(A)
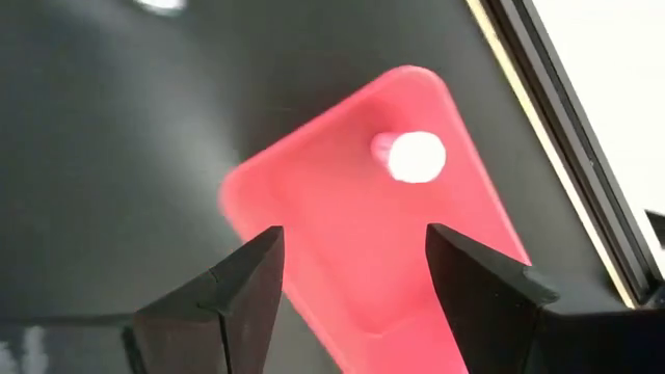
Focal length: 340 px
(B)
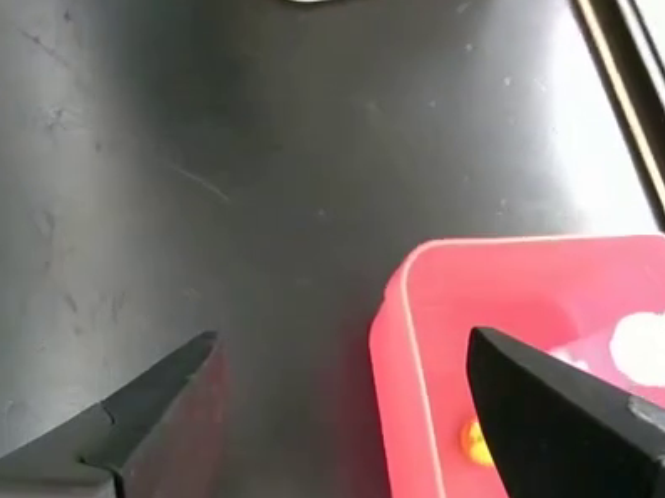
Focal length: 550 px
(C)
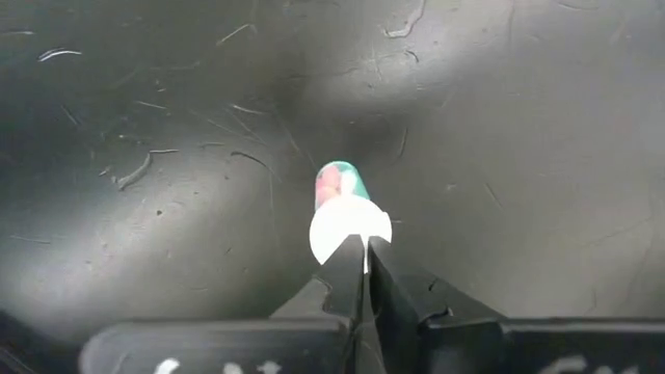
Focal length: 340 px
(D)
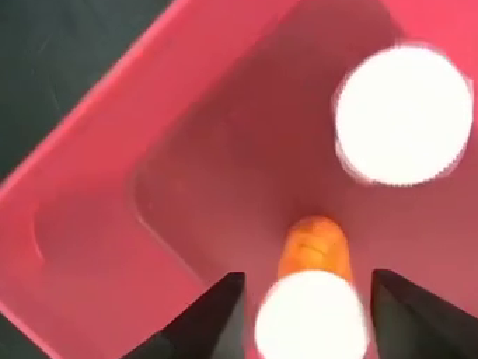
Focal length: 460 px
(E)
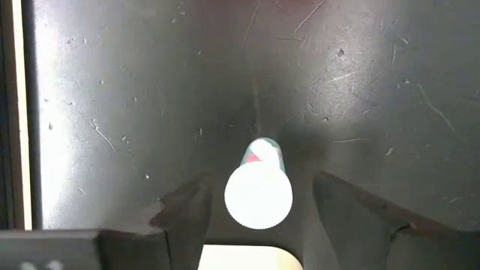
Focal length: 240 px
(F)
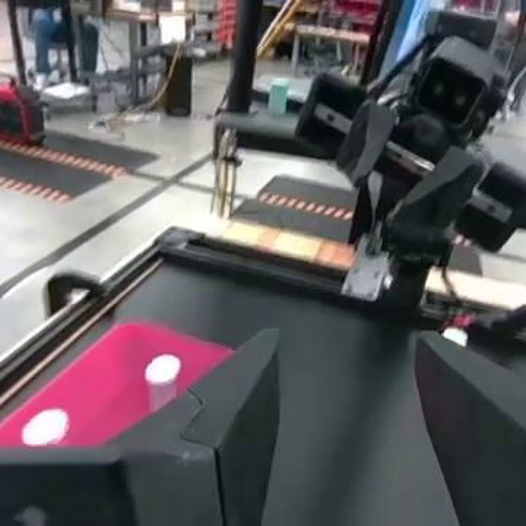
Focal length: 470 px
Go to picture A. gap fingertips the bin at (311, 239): 14.0 cm
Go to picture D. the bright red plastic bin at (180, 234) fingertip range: 7.6 cm
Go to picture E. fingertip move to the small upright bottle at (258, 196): 0.3 cm left, 0.2 cm down and 1.1 cm back
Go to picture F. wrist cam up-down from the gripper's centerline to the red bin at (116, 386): 22.2 cm down
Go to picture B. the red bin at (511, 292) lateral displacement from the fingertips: 8.3 cm right
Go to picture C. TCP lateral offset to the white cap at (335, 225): 1.0 cm left
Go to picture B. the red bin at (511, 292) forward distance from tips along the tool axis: 13.3 cm
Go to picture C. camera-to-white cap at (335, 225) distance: 11.2 cm
